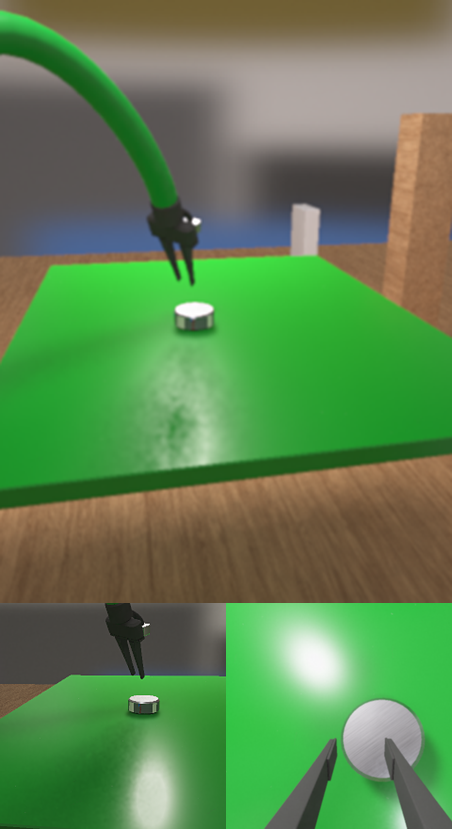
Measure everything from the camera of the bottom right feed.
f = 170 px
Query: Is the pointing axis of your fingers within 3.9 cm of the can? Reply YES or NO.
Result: YES
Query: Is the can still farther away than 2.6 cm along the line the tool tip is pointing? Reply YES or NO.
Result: YES
